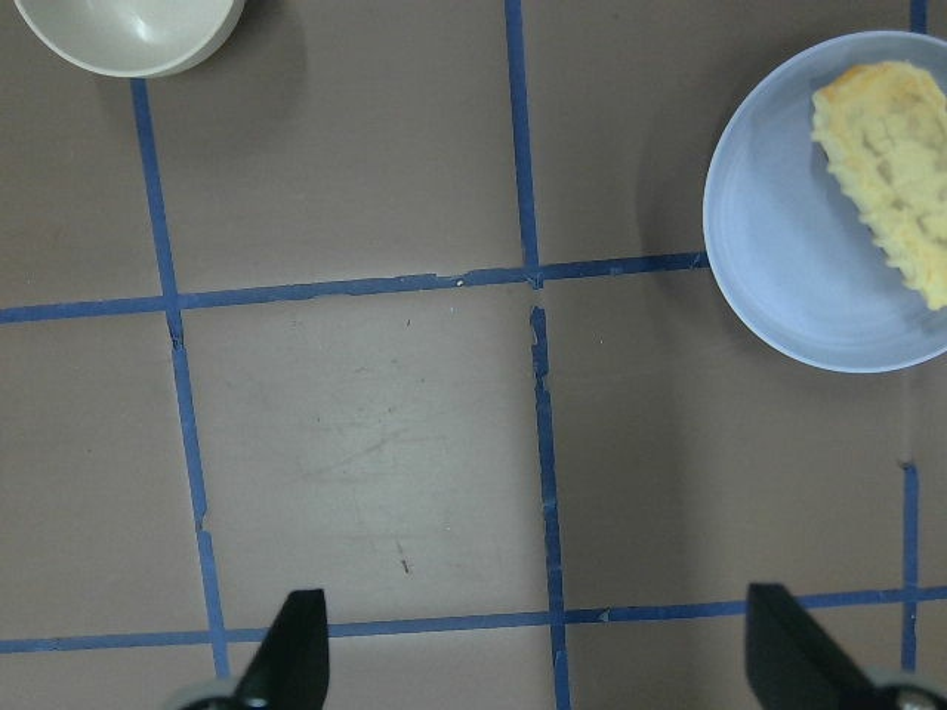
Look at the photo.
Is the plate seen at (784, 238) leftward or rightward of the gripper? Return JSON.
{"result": "right"}
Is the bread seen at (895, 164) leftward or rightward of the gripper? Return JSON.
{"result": "right"}
